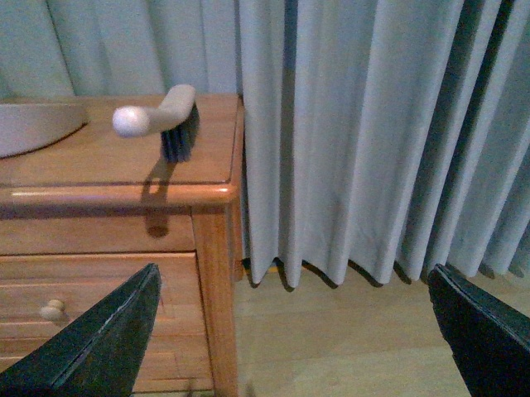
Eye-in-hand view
If the end effector wanted to touch the pale handle at x=52, y=312, how should it shift along each of its own axes? I need it in cm. 28 centimetres left, 26 centimetres down, 21 centimetres forward.
